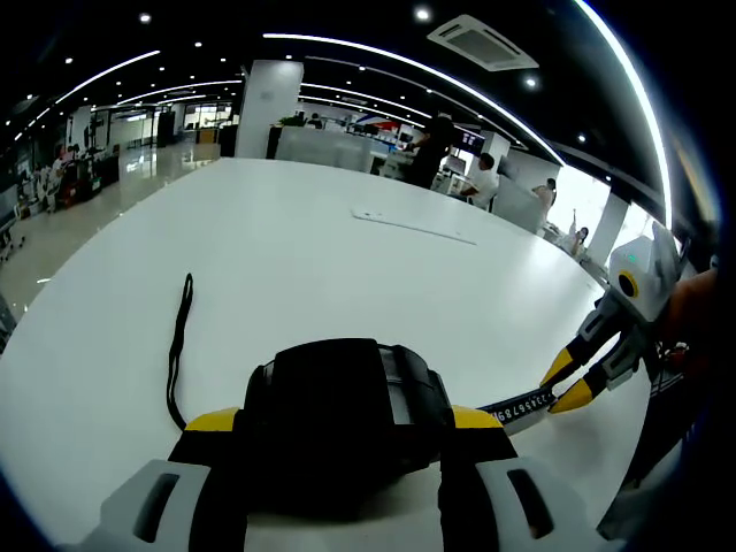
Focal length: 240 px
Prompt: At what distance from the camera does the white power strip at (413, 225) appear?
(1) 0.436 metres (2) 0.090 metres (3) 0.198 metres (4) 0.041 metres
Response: 1

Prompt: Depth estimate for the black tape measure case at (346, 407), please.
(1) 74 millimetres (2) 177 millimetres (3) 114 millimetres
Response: 1

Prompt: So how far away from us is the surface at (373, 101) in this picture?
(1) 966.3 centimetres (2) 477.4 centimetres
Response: 2

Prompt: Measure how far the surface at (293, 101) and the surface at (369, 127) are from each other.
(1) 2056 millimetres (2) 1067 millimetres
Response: 1

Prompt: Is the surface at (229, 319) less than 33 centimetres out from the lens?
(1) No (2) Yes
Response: 2

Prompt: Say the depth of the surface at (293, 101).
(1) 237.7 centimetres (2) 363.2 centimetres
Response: 2

